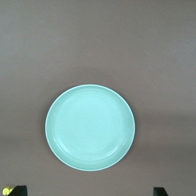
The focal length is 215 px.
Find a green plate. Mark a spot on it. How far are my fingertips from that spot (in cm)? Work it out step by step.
Where the fingertips would meet: pixel (92, 191), depth ≈ 16.4 cm
Green plate: pixel (90, 127), depth ≈ 49.3 cm
Ahead = object depth - fingertip depth = 49.3 - 16.4 = 32.9 cm
Right of the fingertips ≈ -2.6 cm
Down from the fingertips ≈ -2.8 cm
Distance = √(ahead² + right² + down²) = √(32.9² + (-2.6)² + (-2.8)²) = 33.1 cm
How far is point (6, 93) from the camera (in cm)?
47.6
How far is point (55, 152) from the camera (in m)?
0.483
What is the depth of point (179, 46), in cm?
46.8
